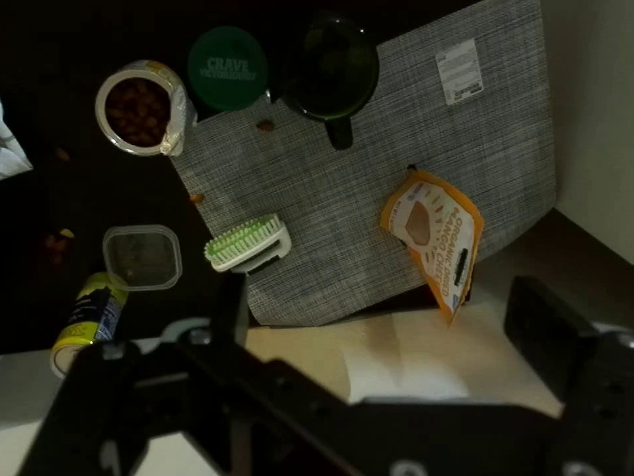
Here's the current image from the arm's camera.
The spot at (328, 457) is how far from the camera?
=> ~7.4 centimetres
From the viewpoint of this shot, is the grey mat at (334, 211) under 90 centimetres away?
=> Yes
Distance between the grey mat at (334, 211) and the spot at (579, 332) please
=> ~49.2 centimetres
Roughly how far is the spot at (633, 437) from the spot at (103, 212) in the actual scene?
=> ~58.6 centimetres
